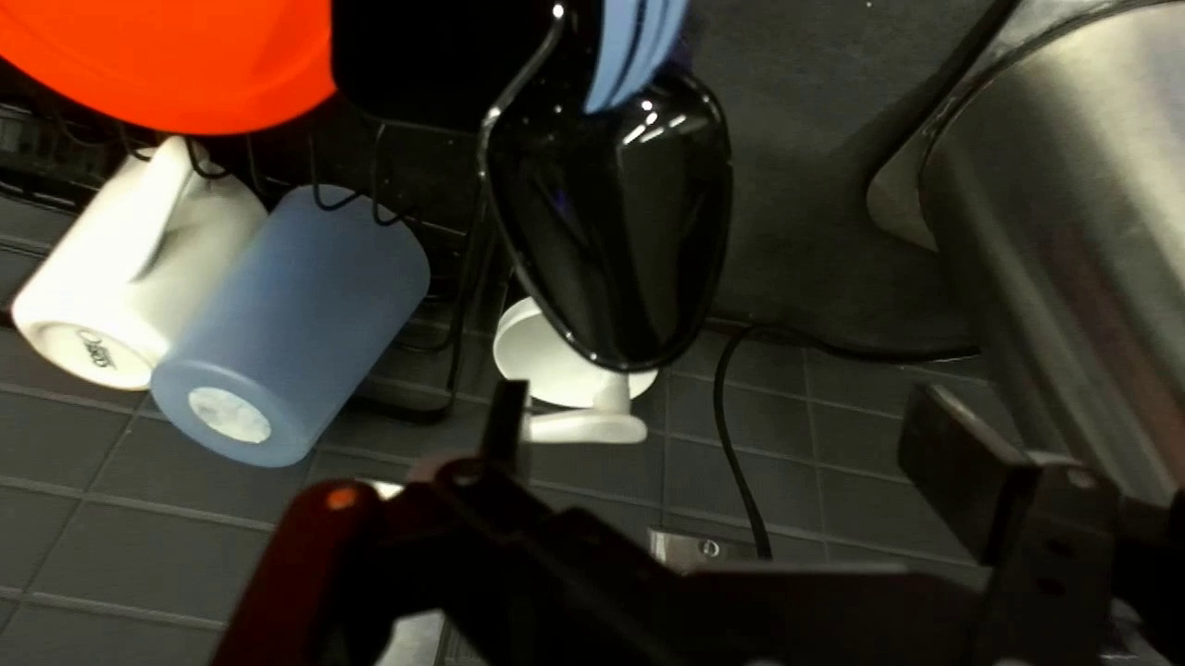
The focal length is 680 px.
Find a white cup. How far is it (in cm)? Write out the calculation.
Location: (129, 277)
Edges: (61, 368), (207, 177)
Size in pixels = √((207 − 61)² + (368 − 177)²) = 240 px
Actual size ≈ 10.9 cm
Distance = focal length × actual size ÷ size in pixels = 680 × 10.9 ÷ 240 = 30.9 cm
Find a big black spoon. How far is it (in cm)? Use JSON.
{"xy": [615, 241], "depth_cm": 14.2}
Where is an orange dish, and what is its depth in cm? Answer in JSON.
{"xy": [175, 65], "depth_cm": 25.2}
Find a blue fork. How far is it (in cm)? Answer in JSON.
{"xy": [639, 46], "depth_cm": 13.0}
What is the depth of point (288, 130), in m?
0.318
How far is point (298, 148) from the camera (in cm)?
32.9
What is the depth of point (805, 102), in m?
0.345
